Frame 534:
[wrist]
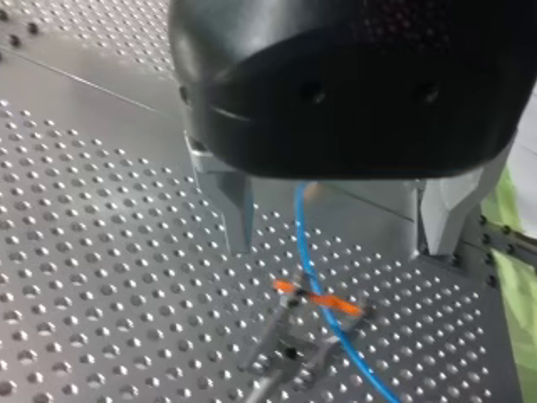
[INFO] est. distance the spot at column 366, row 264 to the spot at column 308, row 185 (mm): 98
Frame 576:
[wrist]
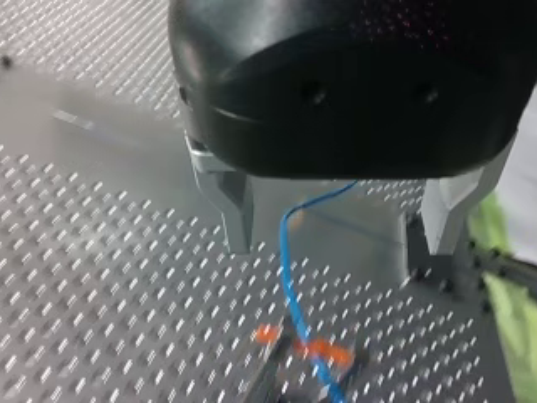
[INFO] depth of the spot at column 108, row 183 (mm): 429
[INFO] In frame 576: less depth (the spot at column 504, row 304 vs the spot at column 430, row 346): spot at column 430, row 346
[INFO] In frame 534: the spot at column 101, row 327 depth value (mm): 323
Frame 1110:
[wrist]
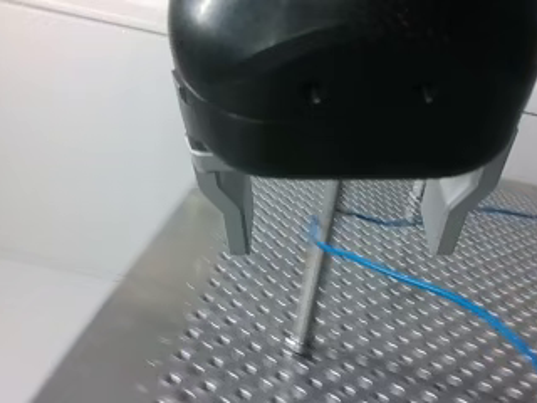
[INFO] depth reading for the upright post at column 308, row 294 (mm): 311
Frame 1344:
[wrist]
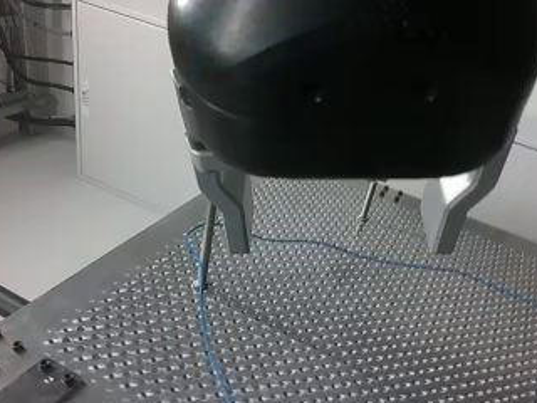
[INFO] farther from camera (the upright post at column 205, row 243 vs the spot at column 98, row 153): spot at column 98, row 153
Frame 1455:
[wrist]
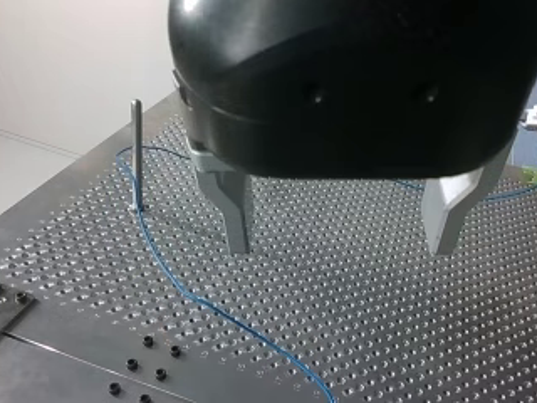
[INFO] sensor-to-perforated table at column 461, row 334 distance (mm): 592
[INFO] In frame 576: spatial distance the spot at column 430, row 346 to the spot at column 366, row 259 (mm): 96
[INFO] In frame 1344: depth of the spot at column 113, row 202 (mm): 1973
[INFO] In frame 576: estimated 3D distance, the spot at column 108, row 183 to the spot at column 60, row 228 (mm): 64
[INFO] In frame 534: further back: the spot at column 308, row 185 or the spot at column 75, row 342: spot at column 308, row 185
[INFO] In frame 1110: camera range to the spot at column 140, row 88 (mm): 1227
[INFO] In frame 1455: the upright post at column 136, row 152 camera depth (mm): 650
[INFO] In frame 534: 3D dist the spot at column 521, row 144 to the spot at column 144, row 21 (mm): 529
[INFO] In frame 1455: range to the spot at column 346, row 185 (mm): 831
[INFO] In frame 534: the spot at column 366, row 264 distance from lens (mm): 438
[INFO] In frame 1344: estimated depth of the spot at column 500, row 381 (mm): 599
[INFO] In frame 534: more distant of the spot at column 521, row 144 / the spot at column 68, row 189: spot at column 521, row 144
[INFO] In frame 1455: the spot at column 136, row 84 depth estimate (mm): 1696
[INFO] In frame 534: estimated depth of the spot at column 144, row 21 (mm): 598
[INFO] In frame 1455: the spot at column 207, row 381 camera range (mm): 495
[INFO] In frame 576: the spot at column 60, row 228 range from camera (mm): 378
